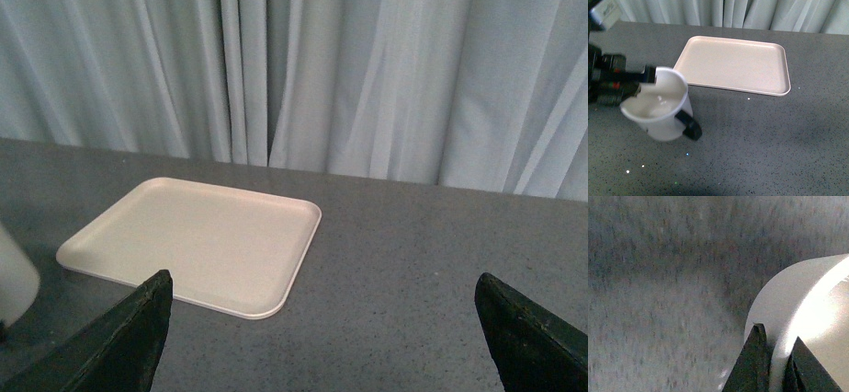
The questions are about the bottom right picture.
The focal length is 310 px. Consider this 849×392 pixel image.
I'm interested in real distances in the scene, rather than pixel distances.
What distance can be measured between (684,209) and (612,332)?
0.09 metres

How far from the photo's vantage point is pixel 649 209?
0.20m

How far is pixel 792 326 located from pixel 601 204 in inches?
6.74

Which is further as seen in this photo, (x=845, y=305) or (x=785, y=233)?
(x=785, y=233)

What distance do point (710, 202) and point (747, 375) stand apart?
0.16 m

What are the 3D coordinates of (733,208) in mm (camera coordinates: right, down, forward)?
(11, -60, 209)

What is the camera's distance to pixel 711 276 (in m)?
0.20

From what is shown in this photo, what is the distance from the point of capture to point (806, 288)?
8.1 centimetres

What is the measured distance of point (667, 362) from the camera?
7.77 inches

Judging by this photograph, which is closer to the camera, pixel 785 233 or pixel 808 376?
pixel 808 376

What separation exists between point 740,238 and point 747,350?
0.431ft

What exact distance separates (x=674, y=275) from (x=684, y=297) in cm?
1.5

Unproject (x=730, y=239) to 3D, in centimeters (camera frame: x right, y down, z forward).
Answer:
(0.8, -3.7, 20.7)

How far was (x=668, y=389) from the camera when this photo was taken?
197 mm

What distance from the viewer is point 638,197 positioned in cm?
20.6

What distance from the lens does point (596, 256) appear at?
0.657 feet

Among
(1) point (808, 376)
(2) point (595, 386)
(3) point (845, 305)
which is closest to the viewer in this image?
(1) point (808, 376)

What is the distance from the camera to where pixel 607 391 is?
0.637 ft

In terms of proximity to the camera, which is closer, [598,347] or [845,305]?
[845,305]

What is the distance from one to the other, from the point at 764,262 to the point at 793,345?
0.13 meters

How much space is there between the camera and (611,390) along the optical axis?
19.4 centimetres

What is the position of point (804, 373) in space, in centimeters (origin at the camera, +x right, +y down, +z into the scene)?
(2.2, 2.0, 7.6)

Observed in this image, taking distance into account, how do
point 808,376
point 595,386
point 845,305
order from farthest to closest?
point 595,386
point 845,305
point 808,376
